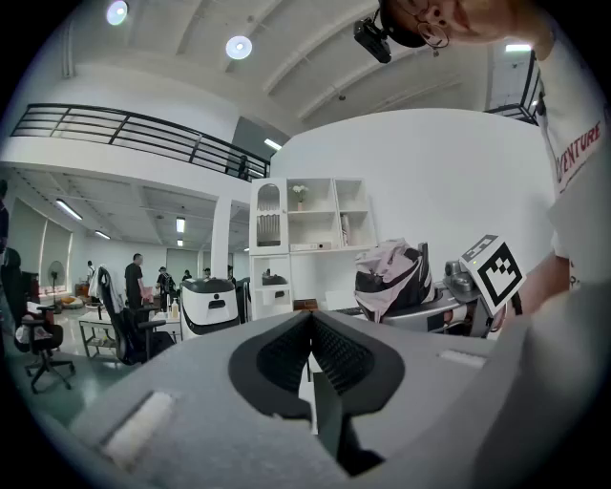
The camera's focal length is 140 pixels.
Find the real distance, not the image one, between point (347,124) and point (231,141).
[A] 4.58 m [B] 8.60 m [C] 2.44 m
Answer: [C]
Find the real distance, not the image one, between point (369,224) and point (267,245).
[A] 1.22 m [B] 0.83 m [C] 1.77 m
Answer: [B]
Find the real distance, not the image one, between point (222,142) and point (189,170).
[A] 1.09 m [B] 3.08 m [C] 1.83 m [D] 5.18 m
Answer: [A]
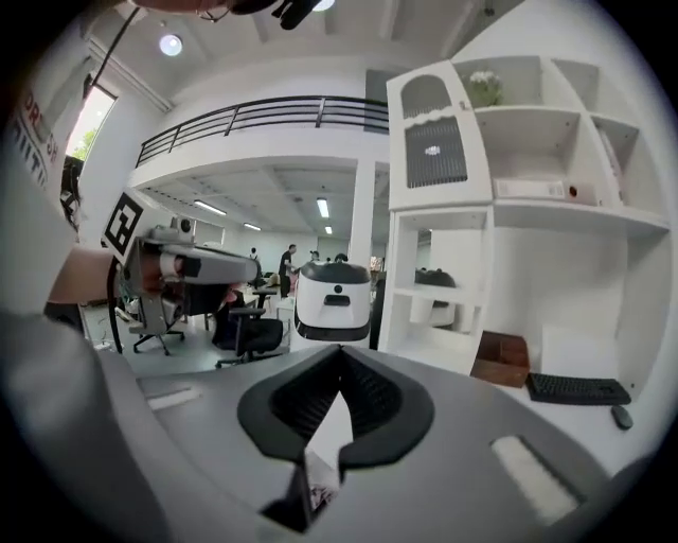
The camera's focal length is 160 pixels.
Find the real distance, not the image one, between point (471,220) and point (462,322).
[A] 1.10 m [B] 0.65 m
Answer: [A]
Find the real distance, not the image one, between point (338,159) and point (417,340).
[A] 1.43 m [B] 2.03 m [C] 1.01 m
Answer: [B]
Find the real distance, not the image one, between point (412,270) and point (282,134).
[A] 3.93 m [B] 2.29 m
Answer: [B]
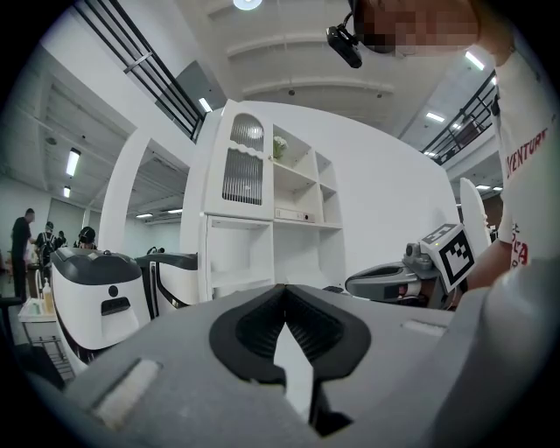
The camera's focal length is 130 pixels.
Find the real distance, not the image one, between point (361,245) and point (184,239).
[A] 3.16 m [B] 1.97 m
Answer: [B]
Find the real distance, not the image one, between point (178,204) and point (374,177).
[A] 1.81 m [B] 4.66 m [C] 7.48 m [D] 2.90 m
Answer: [B]
Find the real distance, not the image one, between point (328,275) and point (190,237).
[A] 0.76 m [B] 0.36 m [C] 3.47 m [D] 1.63 m
Answer: [D]
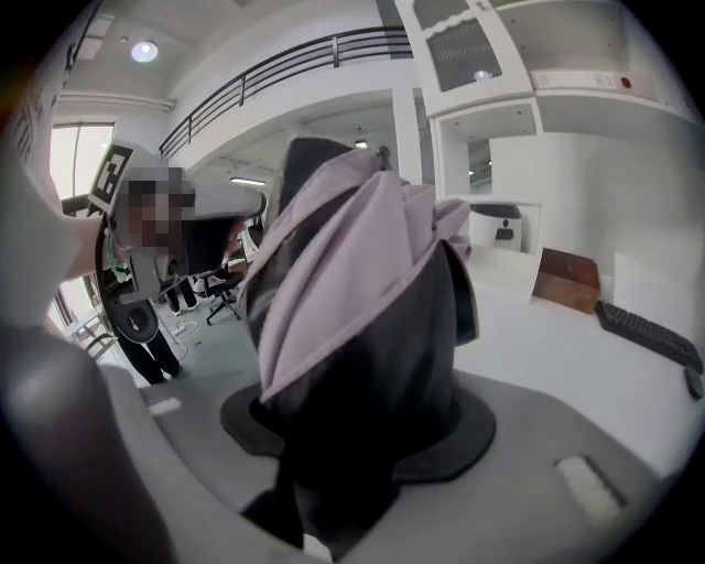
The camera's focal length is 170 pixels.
Find the real distance, not the image one, between point (449,138) and point (229,227).
[A] 0.61 m [B] 0.30 m
Answer: [A]
Find the real distance, not the image one, between point (201,292) and point (237,158).
[A] 5.77 m [B] 2.91 m
Answer: [B]
Find the real distance, not the image one, between point (334,131) and point (475,241).
[A] 8.36 m [B] 2.90 m [C] 4.92 m [D] 14.20 m
Answer: [B]
